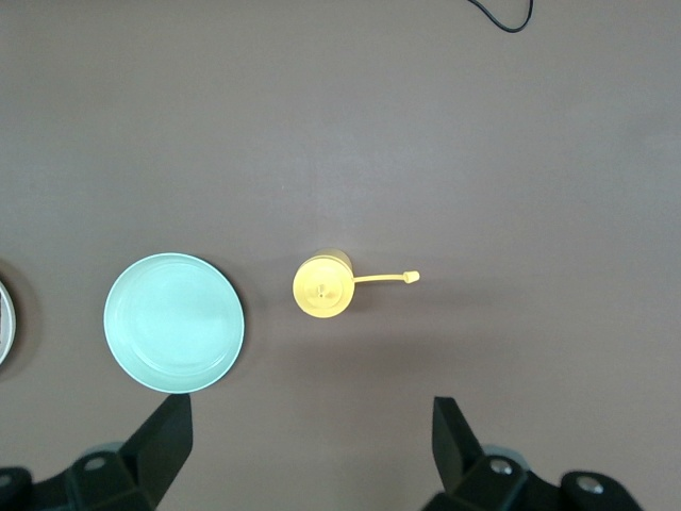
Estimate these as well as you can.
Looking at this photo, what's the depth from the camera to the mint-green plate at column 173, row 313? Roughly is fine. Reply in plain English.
Relative to the camera, the mint-green plate at column 173, row 313 sits at a depth of 59 cm.
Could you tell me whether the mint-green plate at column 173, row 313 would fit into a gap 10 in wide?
Yes
